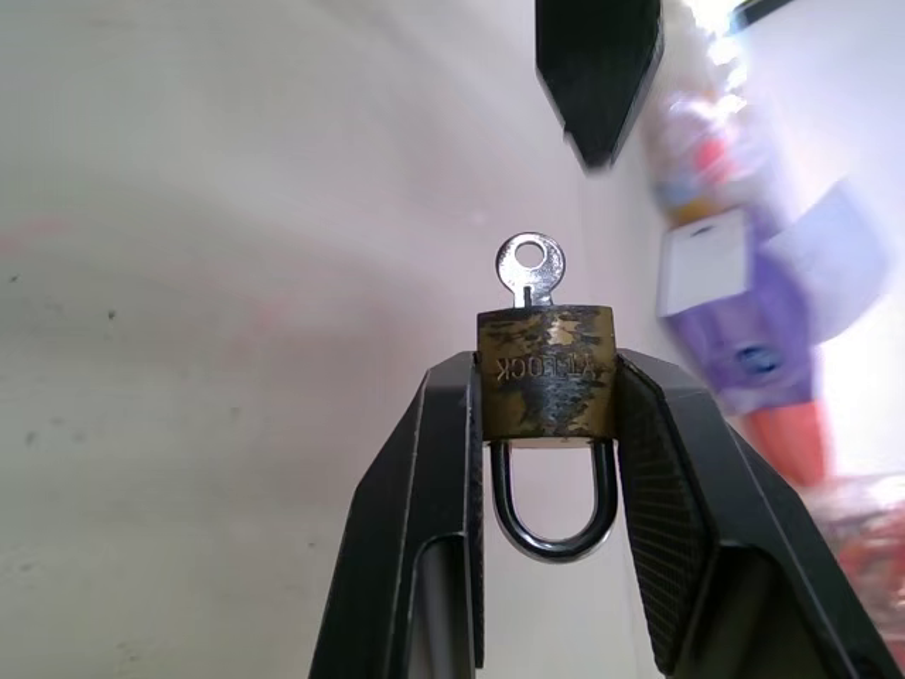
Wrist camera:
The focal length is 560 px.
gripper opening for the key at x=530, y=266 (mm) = 12
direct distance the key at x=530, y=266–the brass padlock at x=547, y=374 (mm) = 21
